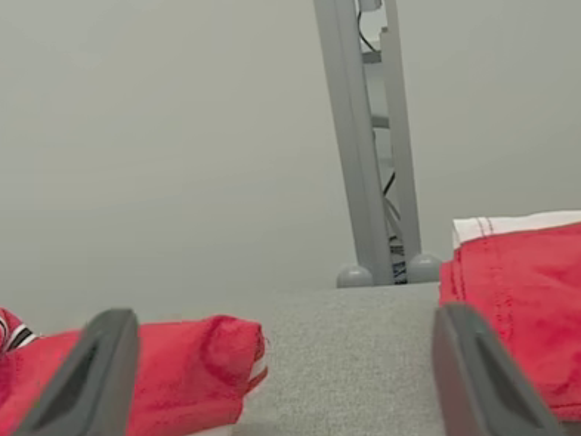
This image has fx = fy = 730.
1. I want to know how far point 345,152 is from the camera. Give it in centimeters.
70.6 centimeters
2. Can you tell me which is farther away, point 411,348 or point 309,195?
Point 309,195
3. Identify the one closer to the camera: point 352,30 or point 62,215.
Point 352,30
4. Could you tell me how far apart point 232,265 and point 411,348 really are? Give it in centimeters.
42.2 centimeters
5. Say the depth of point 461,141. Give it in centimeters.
69.0 centimeters
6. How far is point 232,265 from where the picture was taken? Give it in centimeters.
76.3 centimeters
